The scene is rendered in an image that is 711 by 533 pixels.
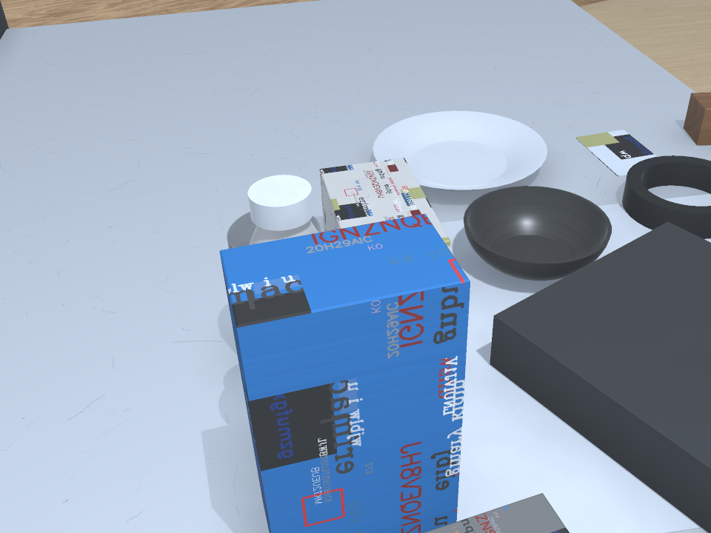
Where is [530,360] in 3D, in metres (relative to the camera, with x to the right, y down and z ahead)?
(0.109, 0.058, 0.479)

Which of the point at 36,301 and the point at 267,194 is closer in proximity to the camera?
the point at 267,194

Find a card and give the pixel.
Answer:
[616,150]

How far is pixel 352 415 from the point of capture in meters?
0.335

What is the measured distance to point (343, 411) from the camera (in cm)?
33.2

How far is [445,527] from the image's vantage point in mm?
330

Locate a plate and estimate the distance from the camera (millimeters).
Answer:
(463, 149), 765 millimeters

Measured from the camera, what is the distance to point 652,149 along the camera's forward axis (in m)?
0.759

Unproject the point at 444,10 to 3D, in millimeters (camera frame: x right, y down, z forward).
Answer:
(130, -376, 1135)

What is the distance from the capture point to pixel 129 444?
0.474 metres

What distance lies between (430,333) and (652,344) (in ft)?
0.678

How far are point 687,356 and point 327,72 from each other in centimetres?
62.5

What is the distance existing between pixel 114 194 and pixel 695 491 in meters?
0.552

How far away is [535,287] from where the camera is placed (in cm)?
58.5

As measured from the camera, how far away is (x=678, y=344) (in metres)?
0.463

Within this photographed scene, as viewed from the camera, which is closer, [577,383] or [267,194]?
[267,194]

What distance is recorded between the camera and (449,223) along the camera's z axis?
66.3 centimetres

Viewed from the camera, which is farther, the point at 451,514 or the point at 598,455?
the point at 598,455

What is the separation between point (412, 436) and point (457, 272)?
86mm
